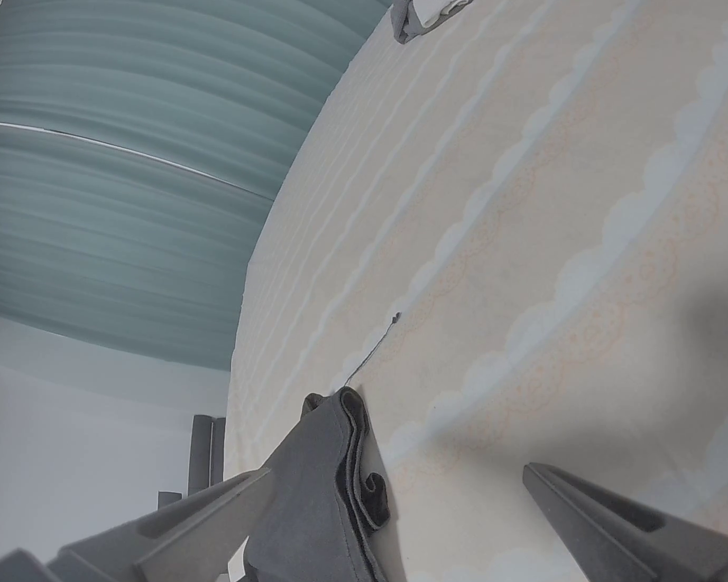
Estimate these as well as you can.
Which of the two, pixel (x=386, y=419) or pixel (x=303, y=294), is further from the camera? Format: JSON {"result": "pixel (x=303, y=294)"}
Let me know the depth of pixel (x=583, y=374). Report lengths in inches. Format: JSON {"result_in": 2.9}
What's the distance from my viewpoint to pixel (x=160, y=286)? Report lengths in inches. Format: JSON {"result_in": 66.2}
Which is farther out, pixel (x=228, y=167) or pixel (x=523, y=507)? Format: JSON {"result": "pixel (x=228, y=167)"}
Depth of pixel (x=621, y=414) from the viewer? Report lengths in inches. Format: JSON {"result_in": 2.2}
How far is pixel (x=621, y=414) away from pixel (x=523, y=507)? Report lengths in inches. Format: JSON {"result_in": 1.9}
